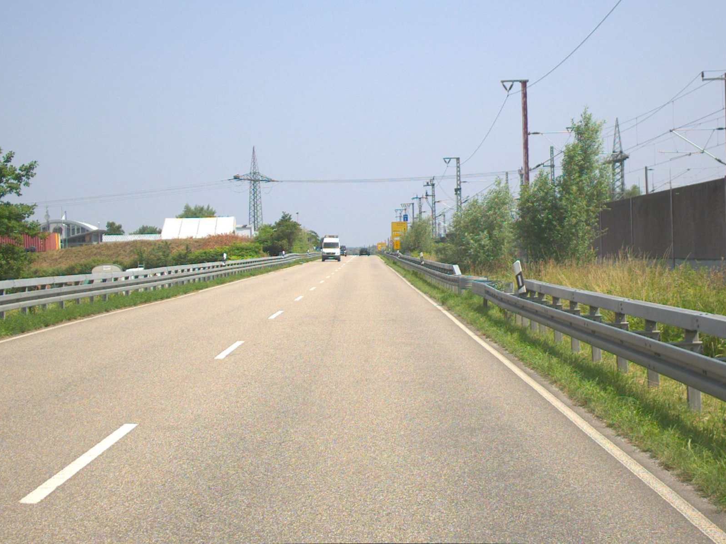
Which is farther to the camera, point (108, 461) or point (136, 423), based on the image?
point (136, 423)

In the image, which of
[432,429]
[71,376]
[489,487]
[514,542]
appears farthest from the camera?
[71,376]

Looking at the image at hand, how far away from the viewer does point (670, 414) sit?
42.7 feet

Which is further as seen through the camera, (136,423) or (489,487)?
(136,423)

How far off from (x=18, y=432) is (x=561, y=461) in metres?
4.61

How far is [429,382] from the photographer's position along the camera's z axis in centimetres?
1765

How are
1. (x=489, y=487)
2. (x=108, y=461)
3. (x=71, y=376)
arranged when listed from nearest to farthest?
(x=489, y=487)
(x=108, y=461)
(x=71, y=376)

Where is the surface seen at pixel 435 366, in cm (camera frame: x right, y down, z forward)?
(94, 121, 2007)

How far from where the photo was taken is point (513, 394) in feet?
53.3

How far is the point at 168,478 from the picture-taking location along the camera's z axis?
34.1 ft

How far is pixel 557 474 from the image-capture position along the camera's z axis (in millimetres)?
10559

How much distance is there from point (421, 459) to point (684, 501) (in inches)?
94.4

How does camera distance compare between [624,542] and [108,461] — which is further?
[108,461]

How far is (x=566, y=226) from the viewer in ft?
169

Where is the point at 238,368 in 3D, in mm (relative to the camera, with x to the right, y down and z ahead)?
(-1532, 1187, 19232)

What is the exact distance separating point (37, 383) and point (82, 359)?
372cm

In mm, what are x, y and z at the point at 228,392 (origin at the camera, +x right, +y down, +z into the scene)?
(-1415, 1264, 16436)

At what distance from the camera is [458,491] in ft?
32.3

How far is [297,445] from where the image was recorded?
12068 millimetres

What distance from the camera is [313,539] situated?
26.9ft

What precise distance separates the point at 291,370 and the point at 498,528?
423 inches

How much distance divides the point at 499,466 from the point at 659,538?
2854 mm

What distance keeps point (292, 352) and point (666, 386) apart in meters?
7.16
